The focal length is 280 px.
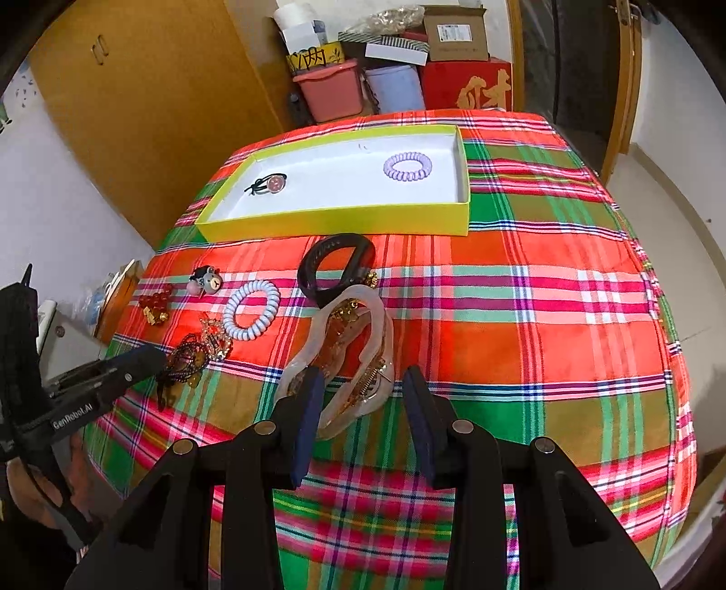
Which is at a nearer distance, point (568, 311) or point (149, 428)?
point (568, 311)

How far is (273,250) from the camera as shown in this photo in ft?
0.823

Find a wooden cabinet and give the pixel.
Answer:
(149,104)

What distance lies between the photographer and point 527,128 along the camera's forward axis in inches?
11.22

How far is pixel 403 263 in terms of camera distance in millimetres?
206

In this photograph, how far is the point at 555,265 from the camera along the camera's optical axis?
0.565ft

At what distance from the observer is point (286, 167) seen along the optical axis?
338mm

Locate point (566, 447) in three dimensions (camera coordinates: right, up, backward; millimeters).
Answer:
(117, -81, -112)

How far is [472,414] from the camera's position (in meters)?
0.139

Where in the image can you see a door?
(621, 86)

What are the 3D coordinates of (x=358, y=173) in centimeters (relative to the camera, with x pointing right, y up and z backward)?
(-0.3, 14.6, -28.6)

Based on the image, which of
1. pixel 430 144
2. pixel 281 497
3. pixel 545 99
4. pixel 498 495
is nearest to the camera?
pixel 498 495

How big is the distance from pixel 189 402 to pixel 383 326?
0.554 ft

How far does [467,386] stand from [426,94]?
111.2cm

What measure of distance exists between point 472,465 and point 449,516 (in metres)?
0.087

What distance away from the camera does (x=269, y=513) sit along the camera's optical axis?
0.045 m

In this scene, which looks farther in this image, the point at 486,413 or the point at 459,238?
the point at 459,238

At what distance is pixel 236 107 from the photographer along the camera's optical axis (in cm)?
57.1

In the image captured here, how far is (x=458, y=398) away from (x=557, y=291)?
106 millimetres

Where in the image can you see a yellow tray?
(335, 222)
